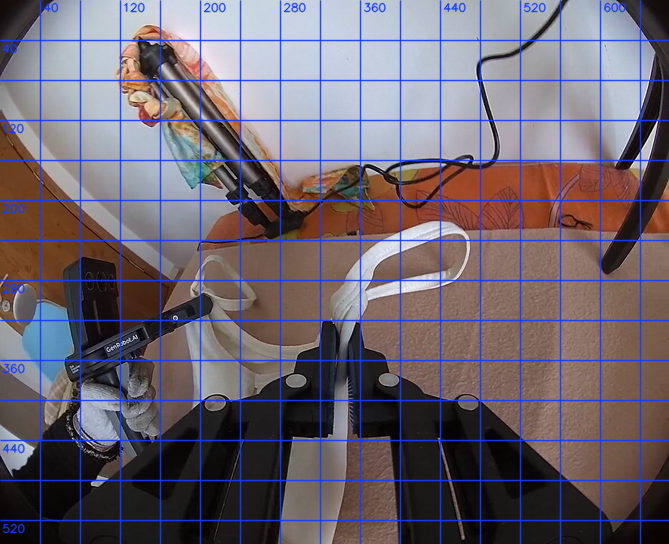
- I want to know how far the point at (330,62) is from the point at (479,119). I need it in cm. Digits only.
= 14.5
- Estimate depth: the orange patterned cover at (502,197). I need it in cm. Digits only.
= 18.5
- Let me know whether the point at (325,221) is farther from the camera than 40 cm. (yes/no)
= No.
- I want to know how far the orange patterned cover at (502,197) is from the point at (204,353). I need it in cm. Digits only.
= 29.3
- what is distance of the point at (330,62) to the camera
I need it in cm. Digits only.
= 18.1
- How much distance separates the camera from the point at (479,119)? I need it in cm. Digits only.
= 18.0
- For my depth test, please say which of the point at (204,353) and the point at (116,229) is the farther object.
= point at (116,229)
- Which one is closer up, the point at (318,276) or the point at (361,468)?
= point at (361,468)
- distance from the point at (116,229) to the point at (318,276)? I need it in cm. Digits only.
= 153.4
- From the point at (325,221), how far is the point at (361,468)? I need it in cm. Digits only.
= 24.6
